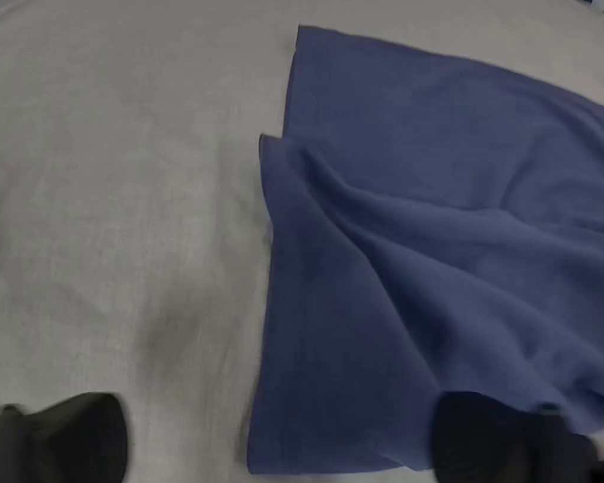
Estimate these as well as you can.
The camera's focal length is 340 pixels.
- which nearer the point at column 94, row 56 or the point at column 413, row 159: The point at column 413, row 159.
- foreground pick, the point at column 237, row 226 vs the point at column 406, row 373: The point at column 406, row 373.
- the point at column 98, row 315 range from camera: 16 cm.
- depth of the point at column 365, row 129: 22 cm.
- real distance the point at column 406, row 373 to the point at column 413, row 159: 14 cm.
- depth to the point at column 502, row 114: 24 cm.
